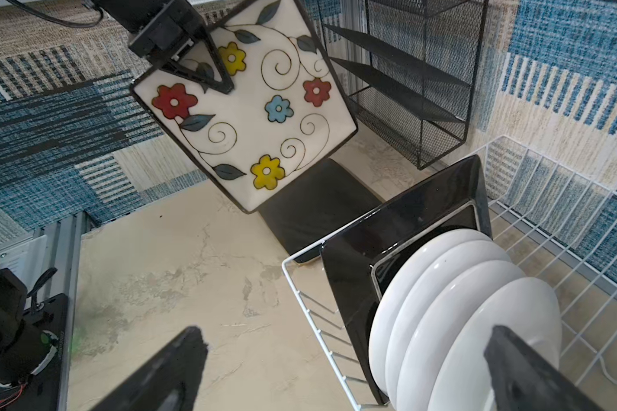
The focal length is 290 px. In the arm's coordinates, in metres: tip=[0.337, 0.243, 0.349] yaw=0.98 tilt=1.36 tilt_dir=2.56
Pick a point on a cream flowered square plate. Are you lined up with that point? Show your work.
Cream flowered square plate: at (254, 134)
Going straight down, the gripper lands: below the image
Gap right in the image ≈ -0.127 m
Gap up in the image ≈ 0.304 m
Image right, in the arm's axes = (cos(yaw), sin(yaw)) = (cos(0.98), sin(0.98)) = (0.557, 0.830)
Image up, in the arm's axes = (-sin(yaw), cos(yaw)) = (-0.830, 0.557)
Move = gap right × image right + gap up × image up = -0.127 × (0.557, 0.830) + 0.304 × (-0.830, 0.557) = (-0.323, 0.064) m
New position = tip + move = (0.337, 0.243) + (-0.323, 0.064) = (0.014, 0.307) m
Length of the move = √((-0.323)² + 0.064²) = 0.329 m
Lined up (within 0.02 m)? 0.329 ≥ 0.02, so no
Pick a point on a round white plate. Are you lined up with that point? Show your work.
Round white plate: at (470, 289)
Going straight down, the gripper lands: below the image
Gap right in the image ≈ 0.105 m
Gap up in the image ≈ 0.103 m
Image right, in the arm's axes = (cos(yaw), sin(yaw)) = (cos(0.98), sin(0.98)) = (0.557, 0.830)
Image up, in the arm's axes = (-sin(yaw), cos(yaw)) = (-0.830, 0.557)
Move = gap right × image right + gap up × image up = 0.105 × (0.557, 0.830) + 0.103 × (-0.830, 0.557) = (-0.027, 0.145) m
New position = tip + move = (0.337, 0.243) + (-0.027, 0.145) = (0.310, 0.388) m
Length of the move = √((-0.027)² + 0.145²) = 0.147 m
Lined up (within 0.02 m)? 0.147 ≥ 0.02, so no
